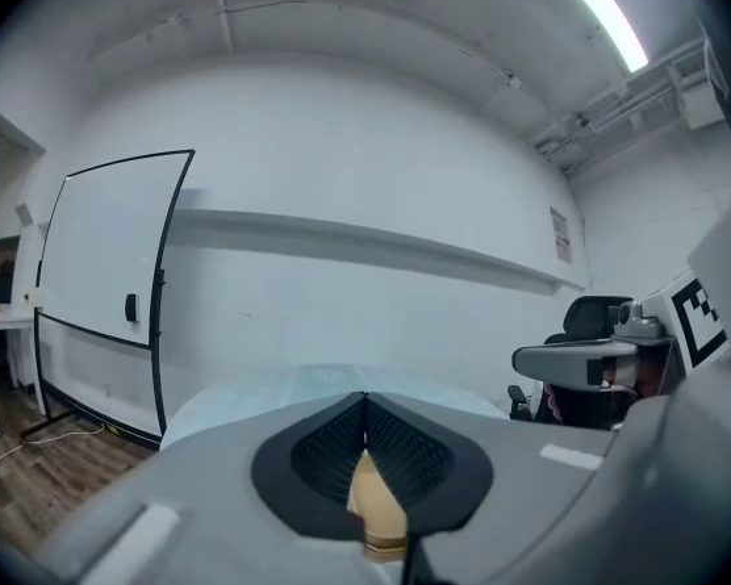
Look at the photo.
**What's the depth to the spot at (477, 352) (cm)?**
132.9

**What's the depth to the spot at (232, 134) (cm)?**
84.6

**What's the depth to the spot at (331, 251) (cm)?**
111.0

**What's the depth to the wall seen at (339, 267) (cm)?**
111.5

